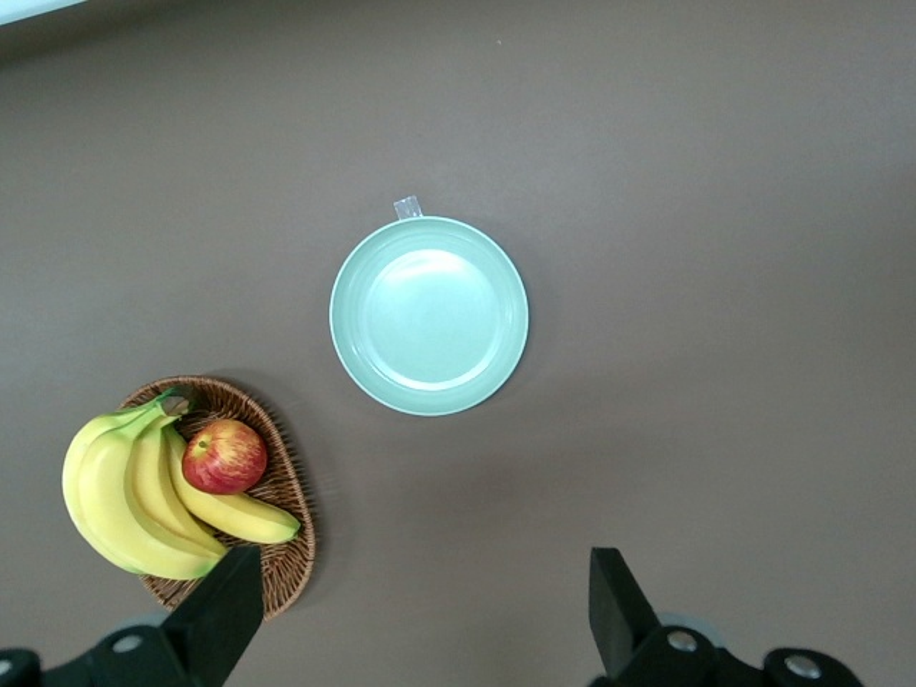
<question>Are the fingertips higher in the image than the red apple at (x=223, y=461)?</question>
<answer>no</answer>
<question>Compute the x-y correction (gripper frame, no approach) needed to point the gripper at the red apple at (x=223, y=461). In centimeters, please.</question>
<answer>left: 21.9cm and down: 7.7cm</answer>
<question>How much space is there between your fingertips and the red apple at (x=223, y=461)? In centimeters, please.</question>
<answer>approximately 42.8cm</answer>
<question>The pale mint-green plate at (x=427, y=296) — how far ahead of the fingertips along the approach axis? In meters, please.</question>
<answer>approximately 0.412m</answer>
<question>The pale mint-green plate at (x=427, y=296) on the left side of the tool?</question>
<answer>yes</answer>
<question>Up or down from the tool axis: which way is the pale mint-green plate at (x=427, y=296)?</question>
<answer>up</answer>
